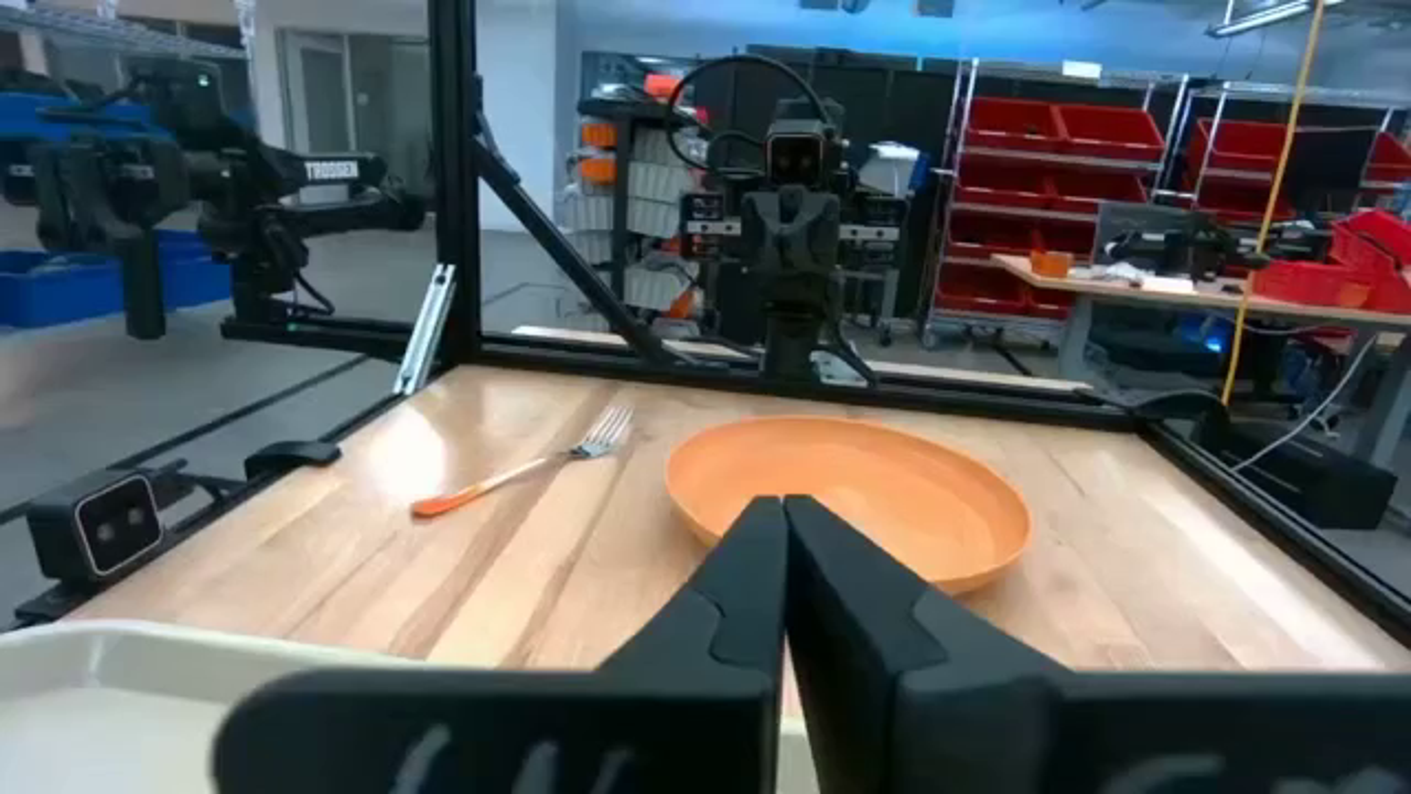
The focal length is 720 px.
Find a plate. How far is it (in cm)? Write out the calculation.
Pixel: (849, 497)
Endpoints: (670, 457), (1031, 532)
Size in pixels = √((1031 - 670)² + (532 - 457)²) = 369 px
Physical size ≈ 24.2 cm
Distance from the camera = focal length · physical size / size in pixels = 720 · 24.2 / 369 = 47.2 cm
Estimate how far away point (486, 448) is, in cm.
56.9
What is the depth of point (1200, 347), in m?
2.899
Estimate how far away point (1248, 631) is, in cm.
40.5
